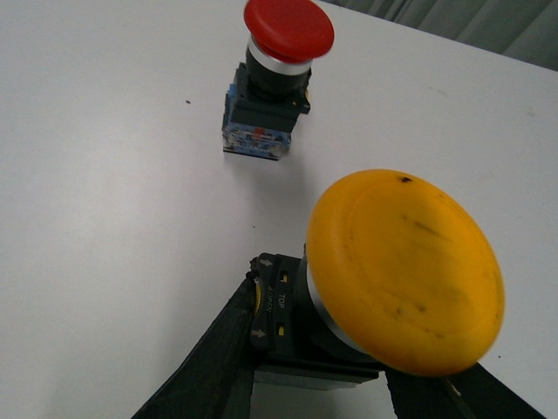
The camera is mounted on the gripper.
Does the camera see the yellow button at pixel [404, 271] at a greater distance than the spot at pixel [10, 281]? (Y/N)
N

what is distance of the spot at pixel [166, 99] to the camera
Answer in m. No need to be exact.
0.19 m

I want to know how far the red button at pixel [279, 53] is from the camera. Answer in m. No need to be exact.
0.13 m

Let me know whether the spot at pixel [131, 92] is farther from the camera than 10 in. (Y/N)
N

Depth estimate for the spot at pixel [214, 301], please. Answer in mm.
148 mm

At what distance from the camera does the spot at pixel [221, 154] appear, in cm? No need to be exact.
18 cm

